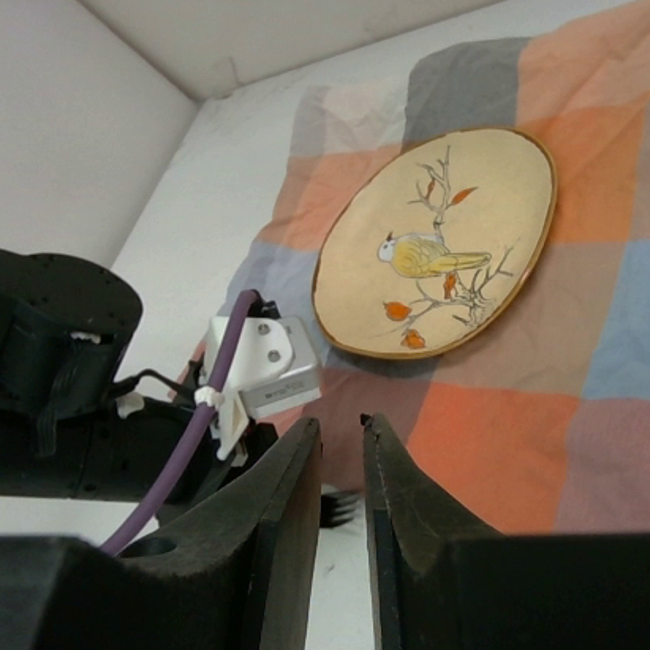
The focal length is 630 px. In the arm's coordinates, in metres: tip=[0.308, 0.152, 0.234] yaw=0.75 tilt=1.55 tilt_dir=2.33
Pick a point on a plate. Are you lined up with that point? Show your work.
Plate: at (432, 249)
Going straight down, the gripper lands at: (610, 617)
Gap right in the image ≈ -0.058 m
Gap up in the image ≈ 0.260 m
Image right, in the arm's axes = (cos(yaw), sin(yaw)) = (cos(0.75), sin(0.75)) = (0.732, 0.682)
Image up, in the arm's axes = (-sin(yaw), cos(yaw)) = (-0.682, 0.732)
Move = gap right × image right + gap up × image up = -0.058 × (0.732, 0.682) + 0.260 × (-0.682, 0.732) = (-0.220, 0.151) m
Goal = tip + move = (0.308, 0.152) + (-0.220, 0.151) = (0.088, 0.303) m
Length of the move = √((-0.220)² + 0.151²) = 0.267 m
Lined up (within 0.02 m)? 0.267 ≥ 0.02, so no
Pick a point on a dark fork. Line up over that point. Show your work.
Dark fork: at (340, 502)
Going straight down, the gripper lands at: (610, 617)
Gap right in the image ≈ -0.153 m
Gap up in the image ≈ 0.098 m
Image right, in the arm's axes = (cos(yaw), sin(yaw)) = (cos(0.75), sin(0.75)) = (0.732, 0.682)
Image up, in the arm's axes = (-sin(yaw), cos(yaw)) = (-0.682, 0.732)
Move = gap right × image right + gap up × image up = -0.153 × (0.732, 0.682) + 0.098 × (-0.682, 0.732) = (-0.179, -0.033) m
Goal = tip + move = (0.308, 0.152) + (-0.179, -0.033) = (0.129, 0.119) m
Length of the move = √((-0.179)² + (-0.033)²) = 0.182 m
Lined up to begin with (within 0.02 m)? 0.182 ≥ 0.02, so no
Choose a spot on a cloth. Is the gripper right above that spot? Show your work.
Cloth: at (636, 397)
Going straight down, the gripper lands at: (610, 617)
Gap right in the image ≈ 0.041 m
Gap up in the image ≈ 0.094 m
Image right, in the arm's axes = (cos(yaw), sin(yaw)) = (cos(0.75), sin(0.75)) = (0.732, 0.682)
Image up, in the arm's axes = (-sin(yaw), cos(yaw)) = (-0.682, 0.732)
Move = gap right × image right + gap up × image up = 0.041 × (0.732, 0.682) + 0.094 × (-0.682, 0.732) = (-0.034, 0.097) m
Goal = tip + move = (0.308, 0.152) + (-0.034, 0.097) = (0.274, 0.249) m
Length of the move = √((-0.034)² + 0.097²) = 0.103 m
Lined up (within 0.02 m)? 0.103 ≥ 0.02, so no
